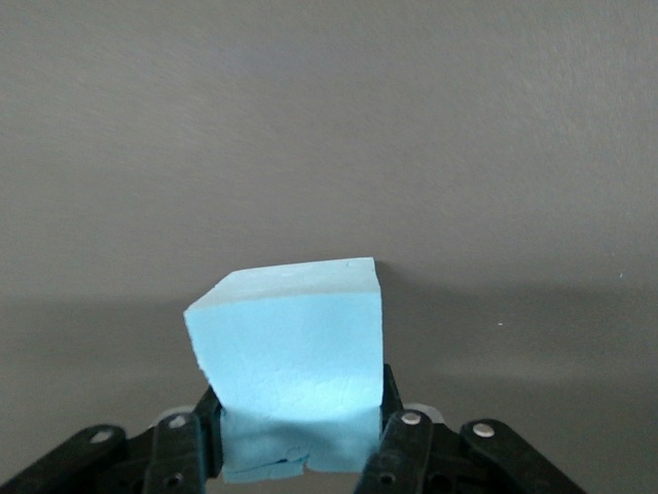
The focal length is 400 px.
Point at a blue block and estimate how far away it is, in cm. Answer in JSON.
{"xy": [286, 337], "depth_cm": 12.0}
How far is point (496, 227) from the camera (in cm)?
18.3
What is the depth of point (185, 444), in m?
0.102
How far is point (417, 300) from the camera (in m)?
0.189
